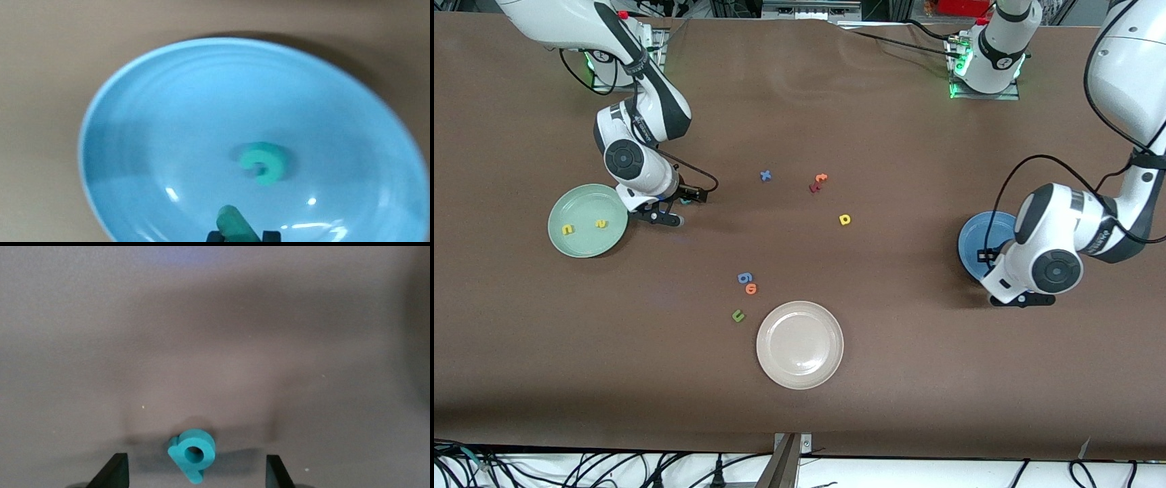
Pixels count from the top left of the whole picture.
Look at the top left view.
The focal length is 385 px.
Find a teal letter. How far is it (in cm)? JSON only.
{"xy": [236, 235], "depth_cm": 14.5}
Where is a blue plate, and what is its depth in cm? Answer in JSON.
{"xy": [147, 114], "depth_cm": 22.0}
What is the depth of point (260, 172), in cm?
22.2
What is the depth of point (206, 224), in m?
0.252
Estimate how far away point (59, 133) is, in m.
0.247
